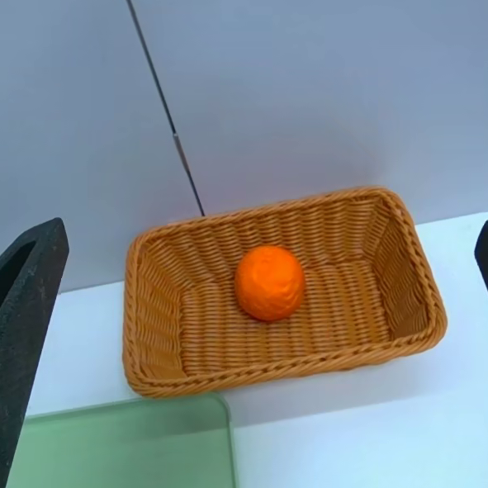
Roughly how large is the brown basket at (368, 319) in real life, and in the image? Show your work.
Physical size ~ 29.8 cm
Opposite edges: (124, 322), (428, 264)
Size in the image = sqrt((428 - 124)**2 + (322 - 264)**2) = 309 px
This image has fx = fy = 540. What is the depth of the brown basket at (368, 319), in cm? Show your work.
Distance = focal length * physical size / size in the image = 540 * 29.8 / 309 = 52.1 cm
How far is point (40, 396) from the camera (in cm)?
60.2
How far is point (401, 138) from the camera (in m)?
0.537
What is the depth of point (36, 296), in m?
0.097
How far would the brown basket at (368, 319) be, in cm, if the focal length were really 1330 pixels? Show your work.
Distance = focal length * physical size / size in the image = 1330 * 29.8 / 309 = 128.3 cm
